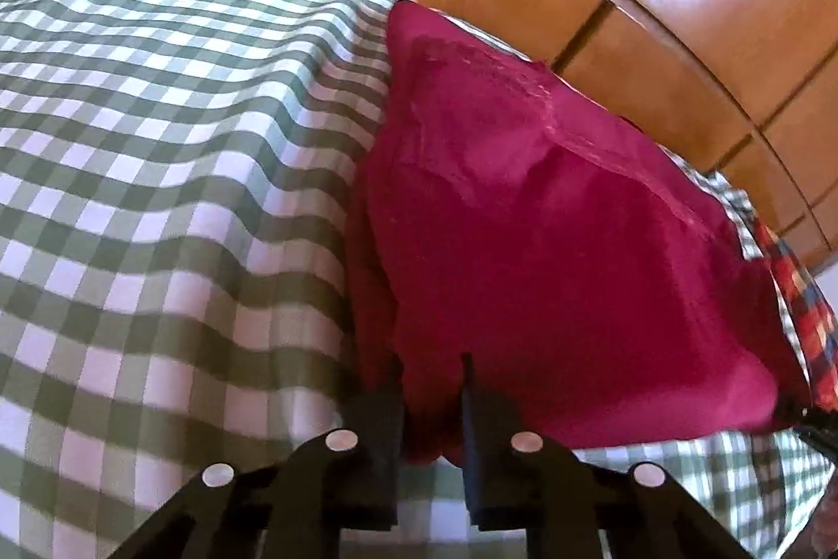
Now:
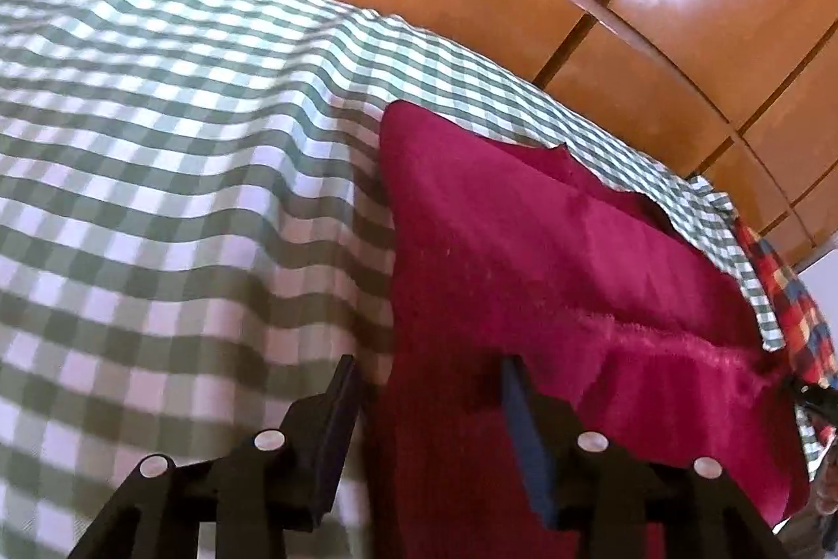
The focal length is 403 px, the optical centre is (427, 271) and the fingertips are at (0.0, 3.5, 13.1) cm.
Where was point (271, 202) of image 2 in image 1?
[253, 170]
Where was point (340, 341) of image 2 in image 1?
[315, 324]
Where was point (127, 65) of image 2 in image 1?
[121, 36]
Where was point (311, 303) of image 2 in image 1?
[287, 281]
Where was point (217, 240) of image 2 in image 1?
[190, 208]
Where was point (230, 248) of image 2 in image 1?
[202, 217]
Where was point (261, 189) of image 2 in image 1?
[244, 156]
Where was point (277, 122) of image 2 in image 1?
[269, 89]
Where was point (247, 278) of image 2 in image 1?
[219, 250]
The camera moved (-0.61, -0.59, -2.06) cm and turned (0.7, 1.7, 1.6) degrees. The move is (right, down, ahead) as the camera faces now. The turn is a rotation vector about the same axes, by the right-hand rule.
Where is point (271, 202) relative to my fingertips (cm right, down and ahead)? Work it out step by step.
In image 1: (253, 170)
Lens distortion: too large to triangulate
Estimated depth ≈ 16.2 cm
Right of the camera ≈ -6.7 cm
Down from the camera ≈ -3.0 cm
Offset = (right, down, depth) - fingertips = (-6.7, -3.0, 16.2) - (0.0, 3.5, 13.1) = (-6.7, -6.5, 3.1) cm
Between the fingers? no
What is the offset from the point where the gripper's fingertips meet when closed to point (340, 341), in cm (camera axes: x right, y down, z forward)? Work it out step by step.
In image 1: (315, 324)
Lens distortion: small
With the camera's turn undone = (315, 324) rotated by (-0.7, -1.7, -1.6) degrees = (303, 333)
Parallax in x = 303 - 340 = -37 px
Pixels from centre = 303 - 427 = -124 px
Depth = (focal length · move right - pixels from centre · move ahead) / parallax = (403 · (-0.61) - (-124) · (-2.06)) / (-37) = (-245.83 - 255.44) / (-37) = -501.27 / (-37) = 13.5 cm
Right of the camera = (x - centre x) · depth / focal length = (340 - 427) · 13.5 / 403 = -2.9 cm
Down from the camera = (y - centre y) · depth / focal length = (341 - 271) · 13.5 / 403 = 2.3 cm
Offset = (right, down, depth) - fingertips = (-2.9, 2.3, 13.5) - (0.0, 3.5, 13.1) = (-2.9, -1.2, 0.4) cm
Between the fingers? maybe
